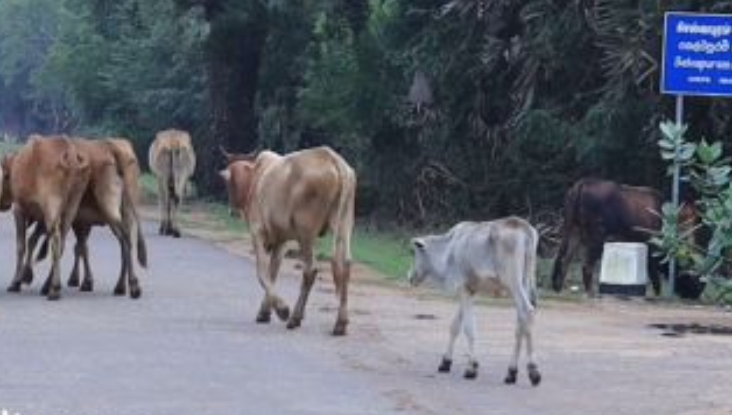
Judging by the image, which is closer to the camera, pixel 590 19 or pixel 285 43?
pixel 590 19

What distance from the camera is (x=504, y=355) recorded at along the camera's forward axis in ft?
45.6

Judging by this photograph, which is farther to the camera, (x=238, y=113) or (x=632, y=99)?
(x=238, y=113)

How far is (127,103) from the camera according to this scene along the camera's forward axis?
52.6 metres

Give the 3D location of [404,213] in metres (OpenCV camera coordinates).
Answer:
(0.74, 0.11, 36.05)

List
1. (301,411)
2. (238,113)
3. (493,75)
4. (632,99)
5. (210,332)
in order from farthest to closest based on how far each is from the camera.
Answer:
(238,113) > (493,75) > (632,99) > (210,332) > (301,411)

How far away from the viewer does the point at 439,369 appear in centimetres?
1275

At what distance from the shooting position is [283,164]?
50.5ft

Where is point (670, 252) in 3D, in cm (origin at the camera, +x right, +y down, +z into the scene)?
(332, 50, 2052)

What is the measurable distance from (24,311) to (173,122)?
34.8m

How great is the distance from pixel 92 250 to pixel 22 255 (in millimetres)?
6252

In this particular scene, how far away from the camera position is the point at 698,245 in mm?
21214

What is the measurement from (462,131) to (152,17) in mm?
19797

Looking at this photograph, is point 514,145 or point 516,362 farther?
point 514,145

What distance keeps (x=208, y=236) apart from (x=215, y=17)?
423 inches

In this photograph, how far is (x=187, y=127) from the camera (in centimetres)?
5073

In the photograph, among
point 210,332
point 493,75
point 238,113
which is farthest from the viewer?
point 238,113

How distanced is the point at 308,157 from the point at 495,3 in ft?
47.9

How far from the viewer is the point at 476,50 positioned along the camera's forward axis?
3182 cm

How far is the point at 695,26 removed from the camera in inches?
797

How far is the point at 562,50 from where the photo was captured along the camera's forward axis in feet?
92.7

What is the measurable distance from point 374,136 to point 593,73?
8.91 meters

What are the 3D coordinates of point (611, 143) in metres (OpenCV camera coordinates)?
(3.48, -0.91, 26.57)
